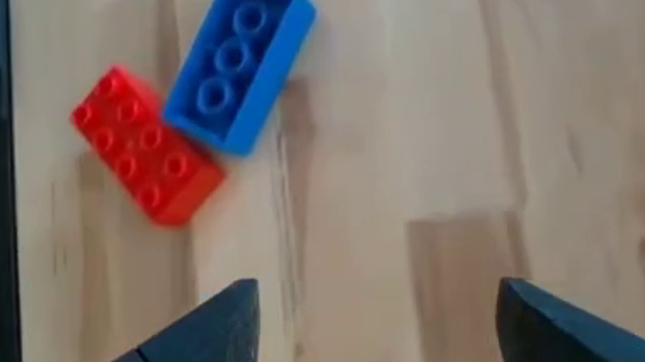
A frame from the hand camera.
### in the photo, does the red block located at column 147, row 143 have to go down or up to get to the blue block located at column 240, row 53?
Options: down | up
up

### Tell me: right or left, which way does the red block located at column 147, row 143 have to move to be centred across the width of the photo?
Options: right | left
right

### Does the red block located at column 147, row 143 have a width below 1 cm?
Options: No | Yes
No

